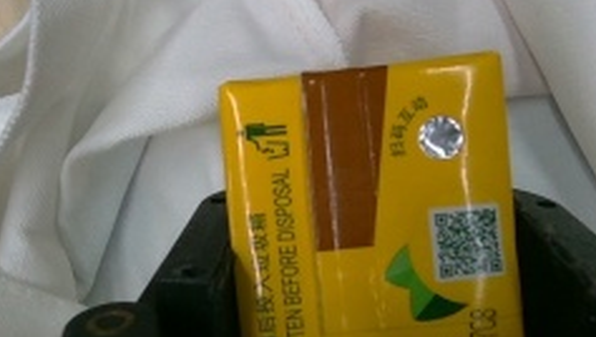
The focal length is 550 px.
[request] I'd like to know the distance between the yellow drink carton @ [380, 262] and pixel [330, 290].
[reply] Around 8 millimetres.
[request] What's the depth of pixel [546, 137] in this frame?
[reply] 188 millimetres, roughly.
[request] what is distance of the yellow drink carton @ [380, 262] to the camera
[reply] Looks like 70 millimetres.
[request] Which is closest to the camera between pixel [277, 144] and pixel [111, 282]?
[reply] Pixel [277, 144].
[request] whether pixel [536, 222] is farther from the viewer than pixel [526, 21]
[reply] no
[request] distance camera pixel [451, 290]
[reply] 70 millimetres or so.
